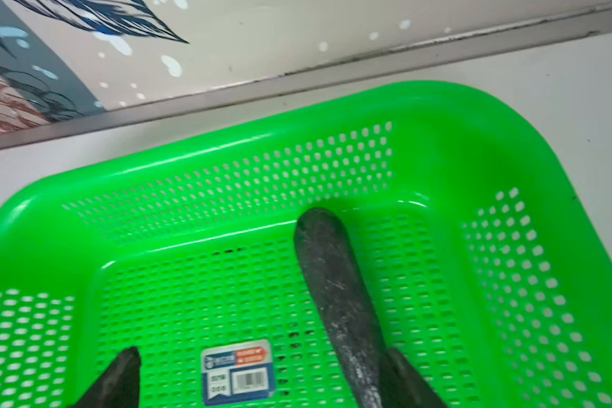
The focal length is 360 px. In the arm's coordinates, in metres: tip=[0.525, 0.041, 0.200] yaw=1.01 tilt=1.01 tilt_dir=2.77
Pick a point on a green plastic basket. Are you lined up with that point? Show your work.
Green plastic basket: pixel (140, 250)
Where the gripper would land, going straight down: (332, 376)
Offset right in the picture ≈ -0.162 m
Offset up in the picture ≈ 0.091 m
Picture right, in the arm's axes = (cos(yaw), sin(yaw)) = (cos(1.01), sin(1.01)) = (0.532, 0.847)
Picture up, in the arm's axes = (-sin(yaw), cos(yaw)) = (-0.847, 0.532)
Move = offset right * picture right + offset up * picture up = -0.162 * (0.532, 0.847) + 0.091 * (-0.847, 0.532) = (-0.163, -0.089) m
Goal = tip + move = (0.525, 0.041) + (-0.163, -0.089) = (0.362, -0.048) m
Distance to move = sqrt((-0.163)^2 + (-0.089)^2) = 0.186 m
Lined up (within 0.02 m)? 0.186 >= 0.02, so no
